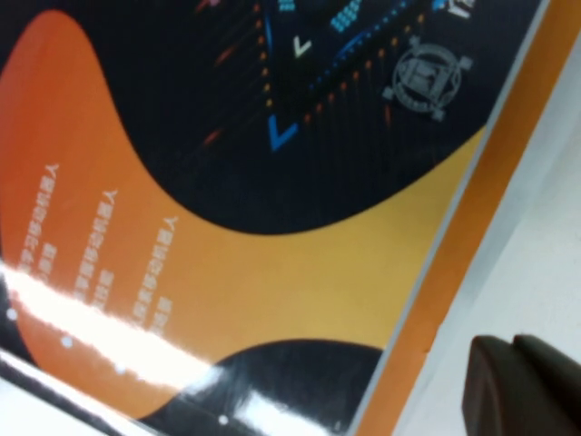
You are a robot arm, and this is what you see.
Operator: What's the length of the vector from the point at (272, 204) to the point at (273, 351), in cm?
Robot: 3.4
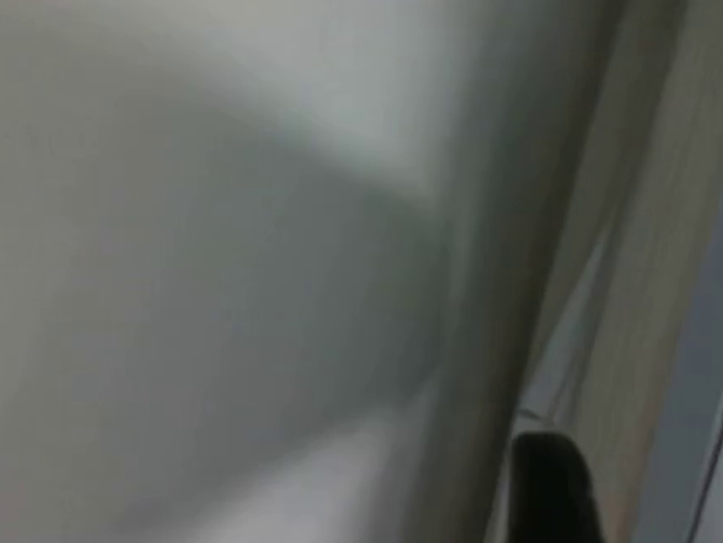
Operator: What's the length of the vector from the point at (25, 387) to the point at (210, 322), in cm?
Robot: 2.3
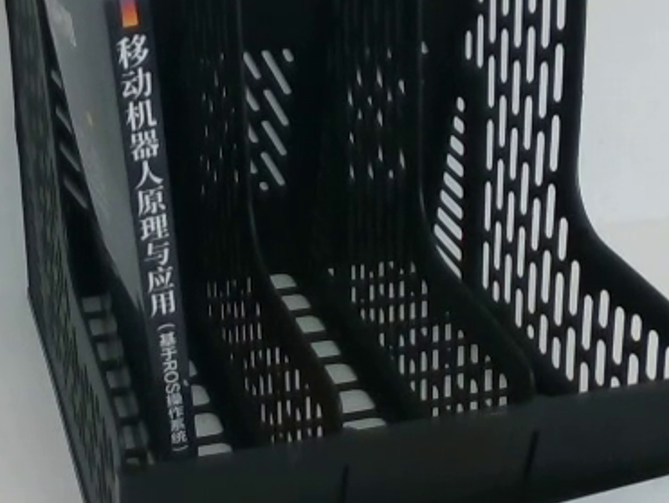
Operator: What's the length of the vector from the point at (78, 65) to the point at (437, 27), in cm?
Robot: 26.3
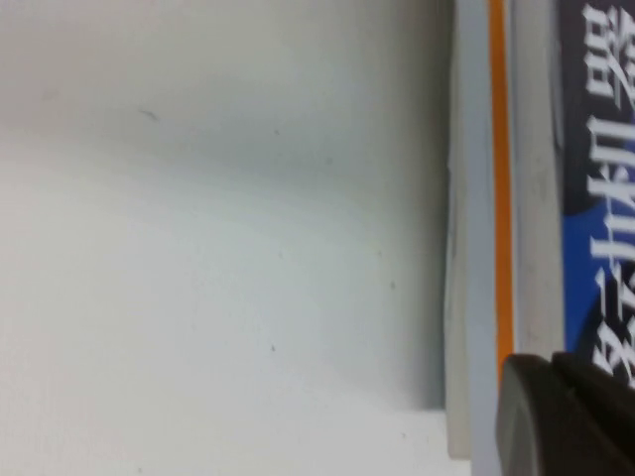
Operator: What's the length of the vector from the point at (213, 152) to the point at (217, 366), in cm?
Robot: 6.7
